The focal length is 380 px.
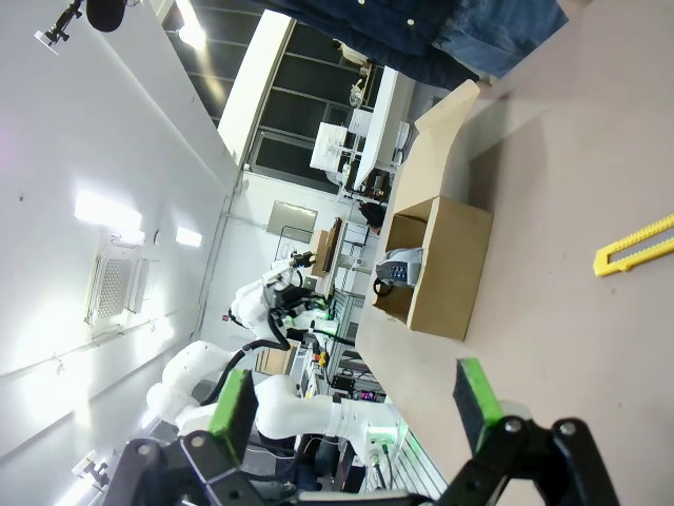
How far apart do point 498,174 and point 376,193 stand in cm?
456.0

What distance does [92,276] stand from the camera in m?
2.494

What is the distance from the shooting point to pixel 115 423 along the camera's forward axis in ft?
10.480

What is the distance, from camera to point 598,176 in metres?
0.289

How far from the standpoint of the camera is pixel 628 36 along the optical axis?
0.797ft

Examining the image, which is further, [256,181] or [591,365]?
[256,181]

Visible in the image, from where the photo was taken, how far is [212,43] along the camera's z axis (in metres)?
5.572

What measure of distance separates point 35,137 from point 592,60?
233.6cm

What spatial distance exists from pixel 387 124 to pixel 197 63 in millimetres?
4830

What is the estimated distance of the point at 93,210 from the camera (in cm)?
230.8

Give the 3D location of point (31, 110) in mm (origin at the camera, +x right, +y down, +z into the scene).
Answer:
(-1624, -804, 1430)

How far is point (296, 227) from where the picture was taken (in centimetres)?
560.4

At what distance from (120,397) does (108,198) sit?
2.078m

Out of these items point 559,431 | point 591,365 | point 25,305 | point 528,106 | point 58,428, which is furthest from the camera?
point 58,428

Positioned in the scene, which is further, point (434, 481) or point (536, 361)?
point (434, 481)

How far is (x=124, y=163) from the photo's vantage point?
8.588 ft

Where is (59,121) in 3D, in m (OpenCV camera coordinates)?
(-1.625, -0.819, 1.700)

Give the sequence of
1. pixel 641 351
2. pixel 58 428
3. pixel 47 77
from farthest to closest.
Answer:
pixel 58 428
pixel 47 77
pixel 641 351

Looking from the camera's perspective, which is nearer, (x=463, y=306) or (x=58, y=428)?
(x=463, y=306)

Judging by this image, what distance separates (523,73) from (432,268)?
322 mm

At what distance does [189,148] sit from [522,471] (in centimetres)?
428.8

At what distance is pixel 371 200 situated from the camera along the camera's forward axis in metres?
5.144

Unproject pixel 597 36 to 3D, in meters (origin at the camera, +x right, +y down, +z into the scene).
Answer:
(0.285, -0.247, 0.293)
